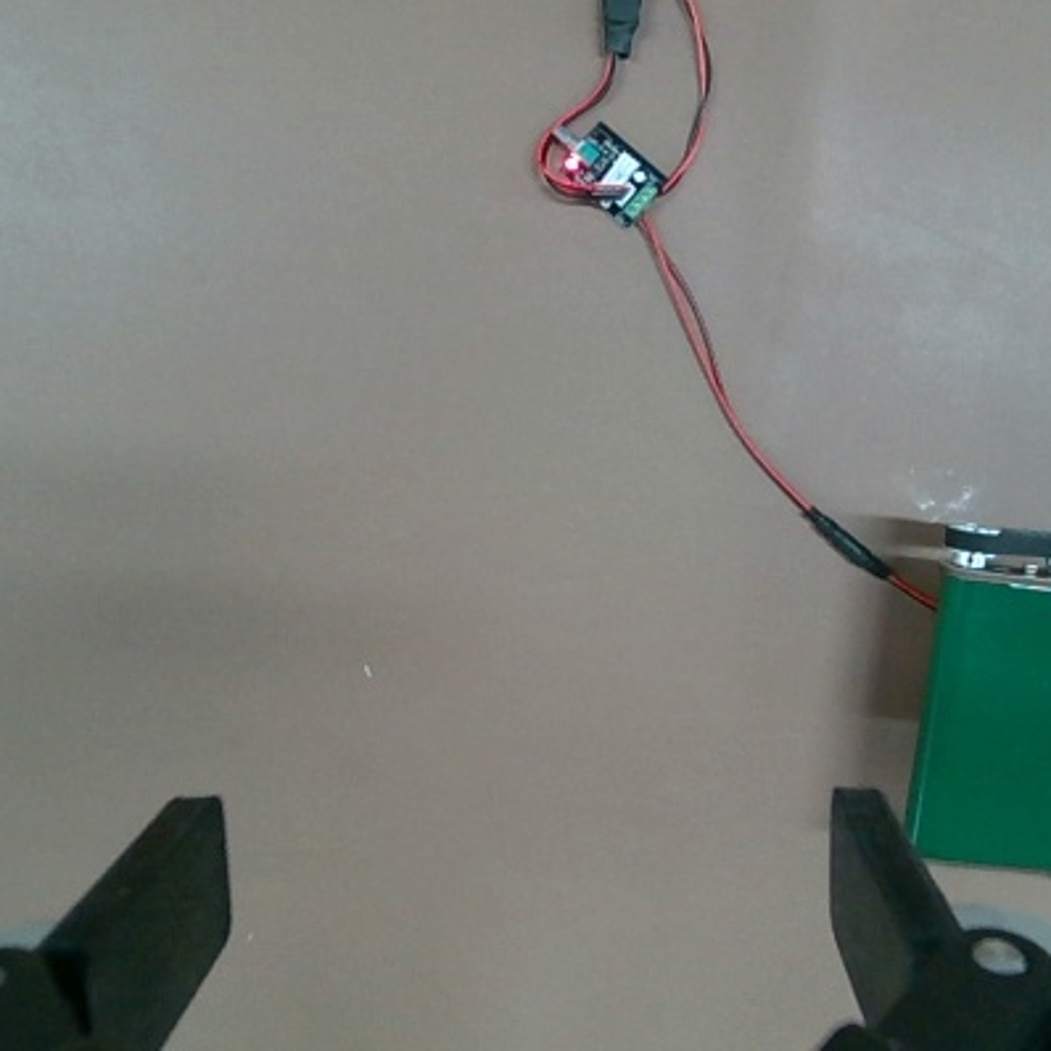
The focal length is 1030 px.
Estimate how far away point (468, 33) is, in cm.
55.2
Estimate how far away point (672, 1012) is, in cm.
60.7
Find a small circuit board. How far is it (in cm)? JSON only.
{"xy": [611, 167], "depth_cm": 55.2}
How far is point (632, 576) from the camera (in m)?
0.583
